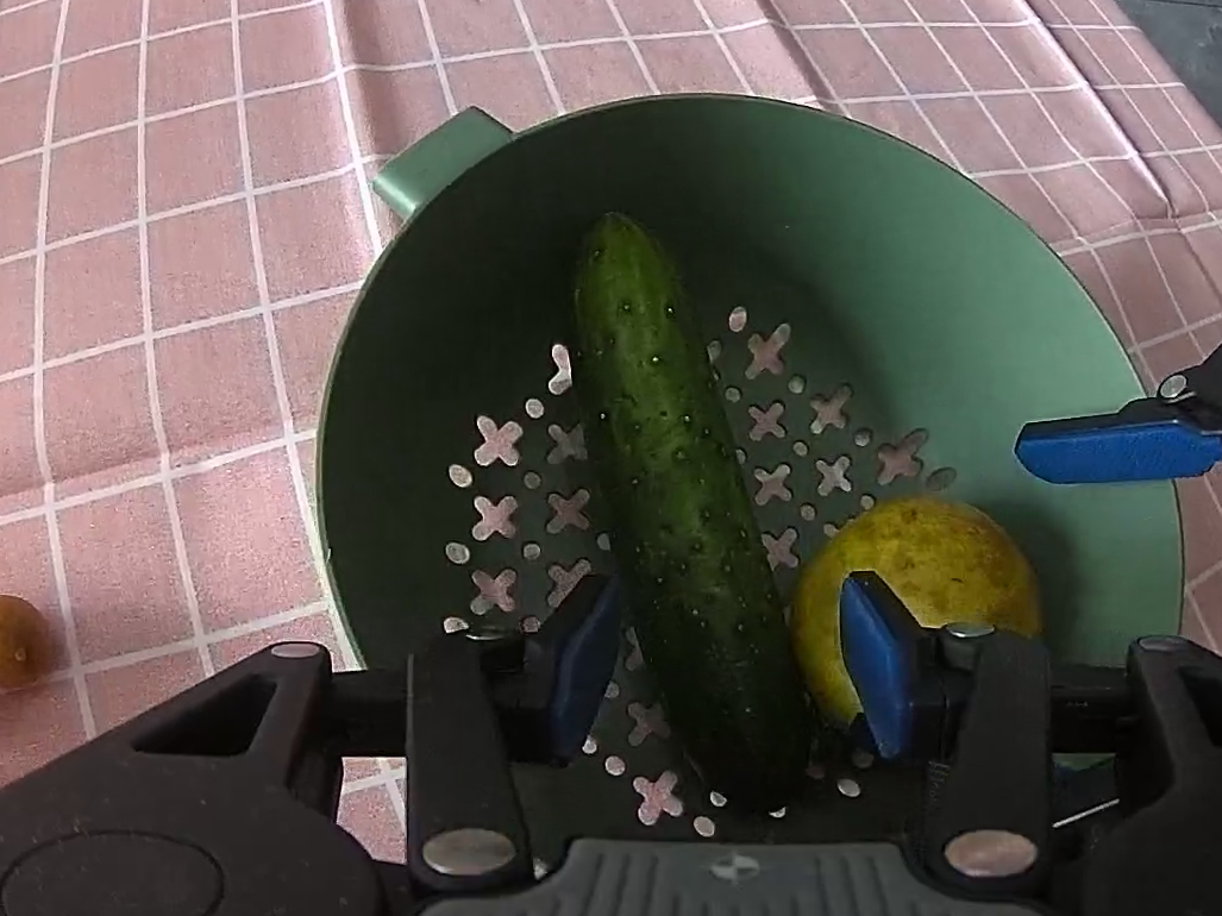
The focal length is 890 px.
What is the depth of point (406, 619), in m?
0.166
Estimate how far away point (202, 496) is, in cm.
20.6
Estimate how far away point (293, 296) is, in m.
0.240
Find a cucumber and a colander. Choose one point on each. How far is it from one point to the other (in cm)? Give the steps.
Cucumber: pixel (712, 627), depth ≈ 19.6 cm
Colander: pixel (890, 321), depth ≈ 25.9 cm
Difference across the image ≈ 8.9 cm
Depth difference = 25.9 − 19.6 = 6.3 cm
Total distance = √(difference across the image² + depth difference²) = √(8.9² + 6.3²) = 10.9 cm
